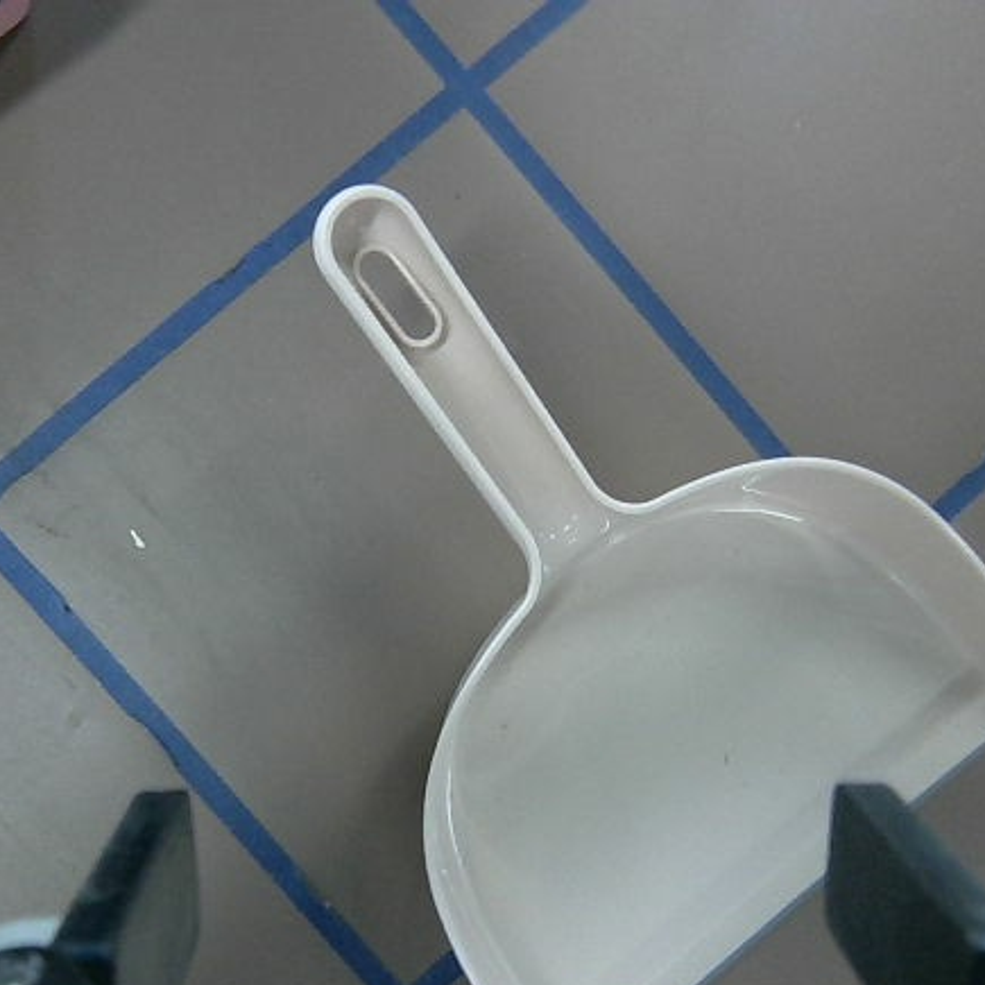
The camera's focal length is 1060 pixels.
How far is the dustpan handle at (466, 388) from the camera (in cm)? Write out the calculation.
Actual span ≈ 13.5 cm
Opposite edges: (337, 195), (574, 551)
Span in pixels = √((574 - 337)² + (551 - 195)²) = 428 px
Distance = focal length · actual span / span in pixels = 1060 · 13.5 / 428 = 33.4 cm
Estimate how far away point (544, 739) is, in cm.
39.1
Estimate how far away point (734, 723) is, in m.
0.396
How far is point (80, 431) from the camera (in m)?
0.380
